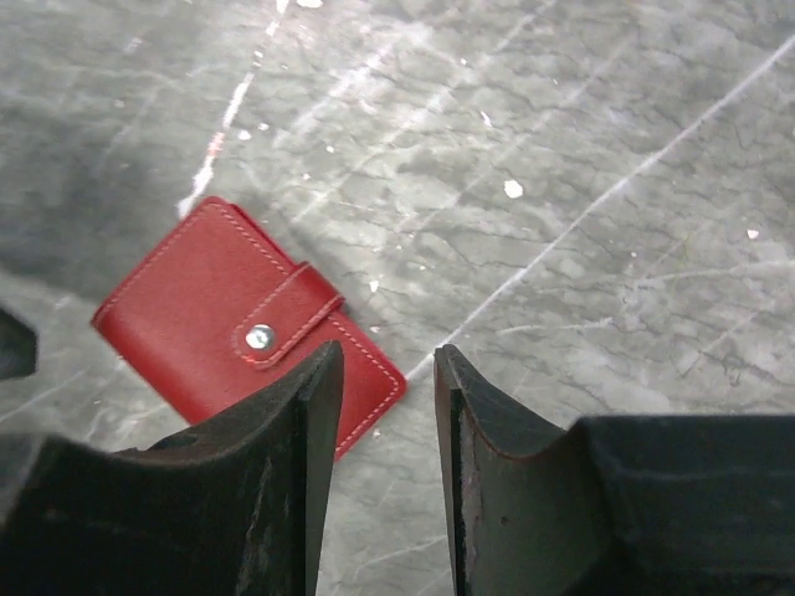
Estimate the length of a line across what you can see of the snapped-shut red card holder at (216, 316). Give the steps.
True span ≈ 7.6 cm
Edge pixels: (183, 416), (322, 278)
Span in pixels = √((322 - 183)² + (416 - 278)²) = 196 px
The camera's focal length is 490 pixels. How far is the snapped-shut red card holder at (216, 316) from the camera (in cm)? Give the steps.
Depth = focal length · true span / span in pixels = 490 · 7.6 / 196 = 19.0 cm
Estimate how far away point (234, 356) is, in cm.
18.3
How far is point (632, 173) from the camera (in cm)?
19.5
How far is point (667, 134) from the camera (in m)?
0.19
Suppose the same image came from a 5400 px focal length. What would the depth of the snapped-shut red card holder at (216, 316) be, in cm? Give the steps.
Depth = focal length · true span / span in pixels = 5400 · 7.6 / 196 = 209.4 cm
